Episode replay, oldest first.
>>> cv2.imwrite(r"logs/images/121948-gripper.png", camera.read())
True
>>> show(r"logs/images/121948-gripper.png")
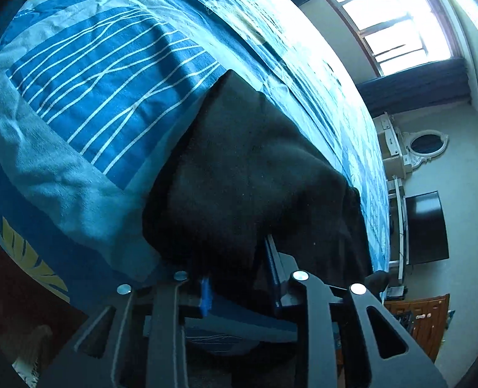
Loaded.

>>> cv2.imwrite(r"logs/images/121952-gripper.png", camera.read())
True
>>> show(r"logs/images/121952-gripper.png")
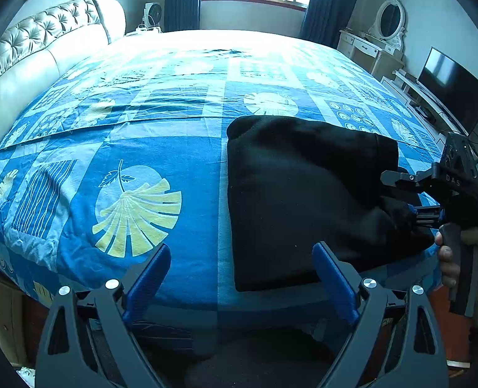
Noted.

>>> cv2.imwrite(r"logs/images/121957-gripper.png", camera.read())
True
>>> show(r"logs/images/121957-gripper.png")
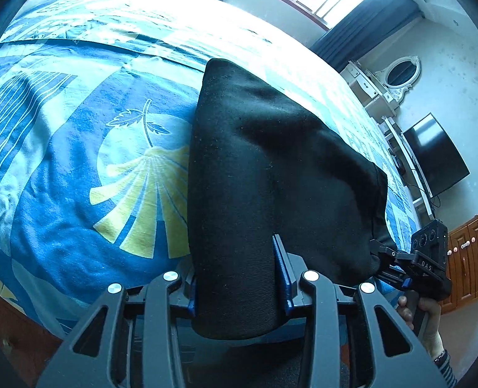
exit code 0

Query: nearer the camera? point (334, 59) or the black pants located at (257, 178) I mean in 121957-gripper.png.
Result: The black pants located at (257, 178).
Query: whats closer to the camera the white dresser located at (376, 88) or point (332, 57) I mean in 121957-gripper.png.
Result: The white dresser located at (376, 88).
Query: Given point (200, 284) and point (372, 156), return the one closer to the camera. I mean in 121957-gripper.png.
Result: Point (200, 284).
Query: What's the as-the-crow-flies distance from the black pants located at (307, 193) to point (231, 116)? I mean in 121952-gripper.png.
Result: 221 mm.
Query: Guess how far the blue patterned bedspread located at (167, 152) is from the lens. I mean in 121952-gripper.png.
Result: 273 mm.
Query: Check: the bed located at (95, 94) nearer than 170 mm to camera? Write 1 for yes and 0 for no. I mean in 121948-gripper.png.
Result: 1
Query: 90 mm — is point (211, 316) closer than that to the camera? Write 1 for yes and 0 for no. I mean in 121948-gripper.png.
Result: 0
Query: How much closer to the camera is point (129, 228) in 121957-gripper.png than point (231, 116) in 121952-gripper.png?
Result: 226 mm.
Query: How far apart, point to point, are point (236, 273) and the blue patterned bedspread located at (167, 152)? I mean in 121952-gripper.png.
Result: 204 mm.
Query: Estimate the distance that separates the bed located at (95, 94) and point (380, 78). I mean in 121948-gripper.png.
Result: 3439 mm.
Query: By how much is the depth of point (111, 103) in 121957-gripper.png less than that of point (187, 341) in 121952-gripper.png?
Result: 61 mm.
